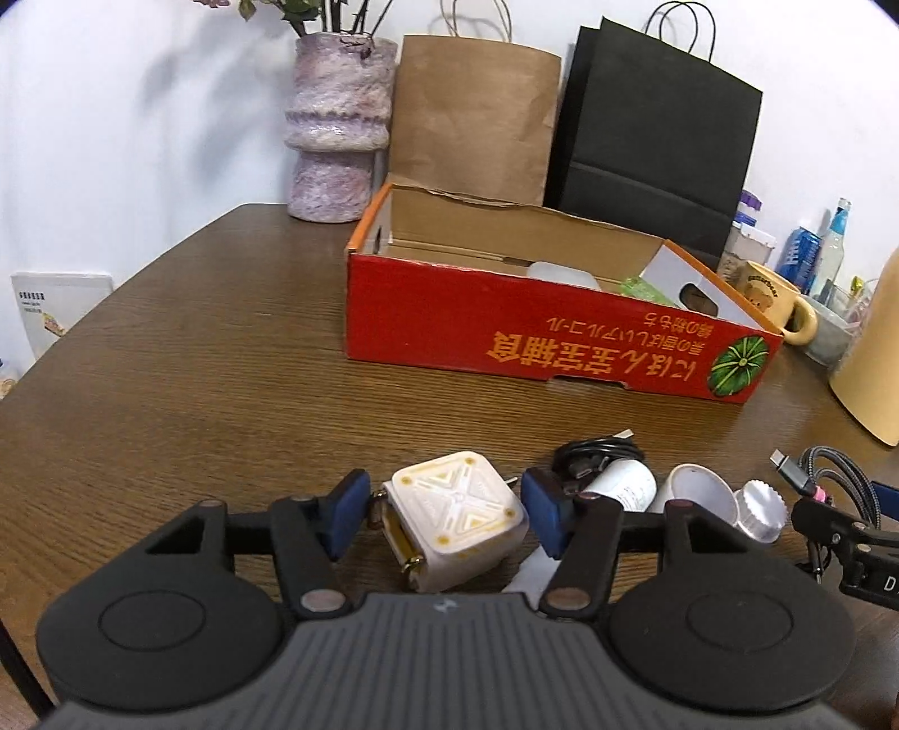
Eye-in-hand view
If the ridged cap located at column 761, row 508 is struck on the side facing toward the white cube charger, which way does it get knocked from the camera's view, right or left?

right

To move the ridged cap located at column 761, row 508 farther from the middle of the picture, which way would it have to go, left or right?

right

